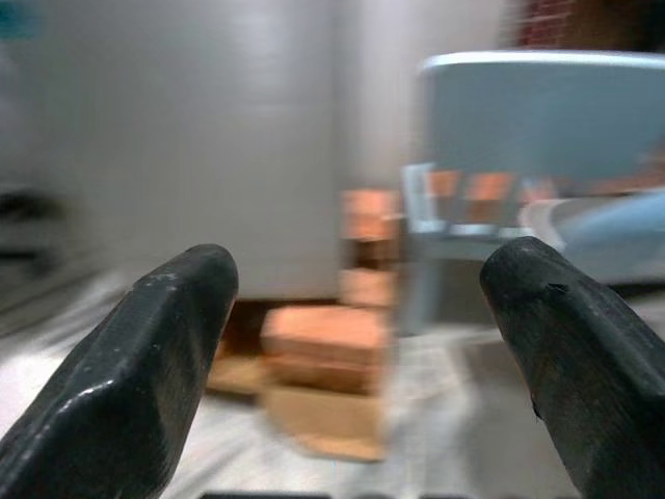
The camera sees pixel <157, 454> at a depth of 65 millimeters.
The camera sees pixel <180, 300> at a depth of 70 millimeters.
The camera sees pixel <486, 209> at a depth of 777 millimeters.
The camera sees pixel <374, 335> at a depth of 772 millimeters.
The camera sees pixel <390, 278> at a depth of 888 millimeters.
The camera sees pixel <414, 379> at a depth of 879 millimeters.
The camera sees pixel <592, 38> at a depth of 878 millimeters.
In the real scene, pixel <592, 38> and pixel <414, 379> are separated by 806 millimeters, point to point.
